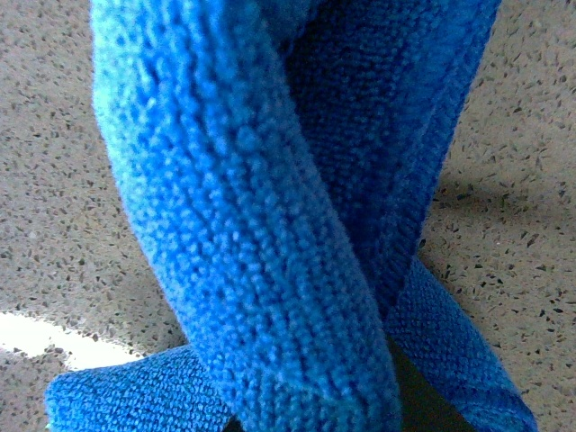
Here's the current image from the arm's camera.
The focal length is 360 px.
<question>Depth to point (14,359), please. Round it.</question>
<answer>15 cm</answer>
<question>Depth to the speckled grey desk located at (513,197), please. Round it.</question>
<answer>13 cm</answer>
<question>Depth to point (158,415), please. Round it.</question>
<answer>10 cm</answer>
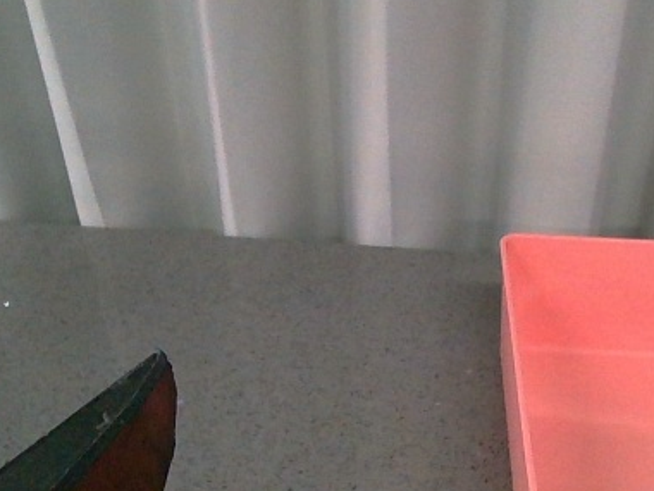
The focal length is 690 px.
<question>Depth to point (341,124), please. Round it.</question>
<answer>67 cm</answer>
<question>Depth to point (105,395), please. Round it.</question>
<answer>9 cm</answer>
<question>Depth to point (536,169), please. Round it.</question>
<answer>65 cm</answer>
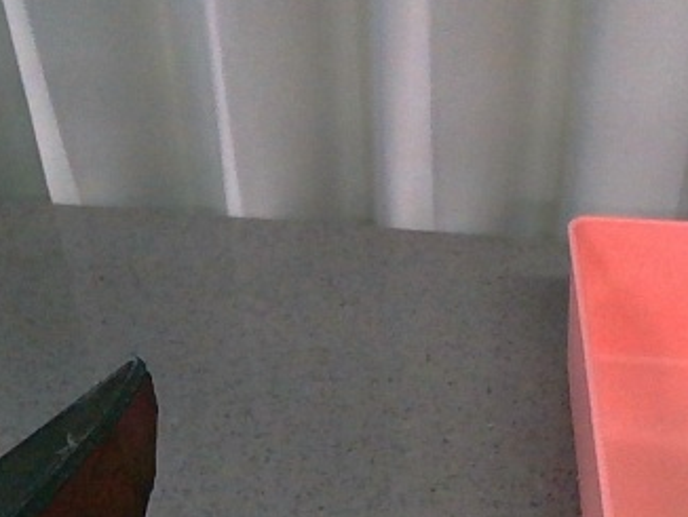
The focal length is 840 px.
<question>Depth to the desktop located at (277,401), please. Round it.</question>
<answer>54 cm</answer>
<question>Depth to point (446,507), please. Round it.</question>
<answer>46 cm</answer>
<question>Depth to point (224,499), please. Round it.</question>
<answer>48 cm</answer>
